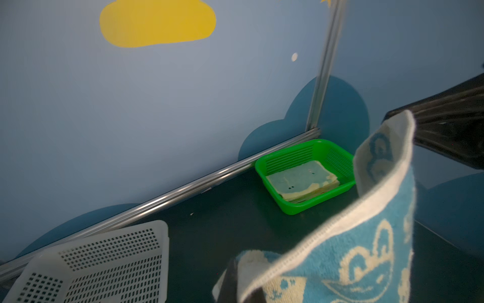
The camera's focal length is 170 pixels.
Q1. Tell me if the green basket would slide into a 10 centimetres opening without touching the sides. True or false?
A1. false

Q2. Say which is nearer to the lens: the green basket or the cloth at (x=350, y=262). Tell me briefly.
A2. It's the cloth.

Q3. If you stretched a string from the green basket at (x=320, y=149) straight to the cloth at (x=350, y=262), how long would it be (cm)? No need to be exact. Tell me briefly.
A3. About 72 centimetres.

